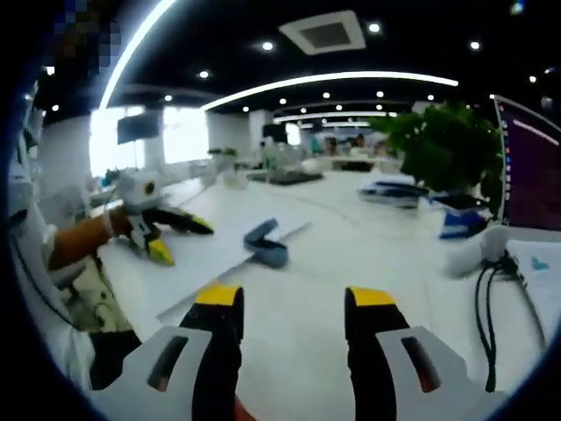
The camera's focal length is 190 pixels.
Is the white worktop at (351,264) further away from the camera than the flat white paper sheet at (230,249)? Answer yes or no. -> No
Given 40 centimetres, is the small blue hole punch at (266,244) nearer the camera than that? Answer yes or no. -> Yes
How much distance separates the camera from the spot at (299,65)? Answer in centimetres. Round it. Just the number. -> 312
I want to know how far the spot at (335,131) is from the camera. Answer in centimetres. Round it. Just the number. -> 530
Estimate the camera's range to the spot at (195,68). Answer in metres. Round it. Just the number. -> 2.68
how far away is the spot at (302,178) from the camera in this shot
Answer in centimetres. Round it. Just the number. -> 79
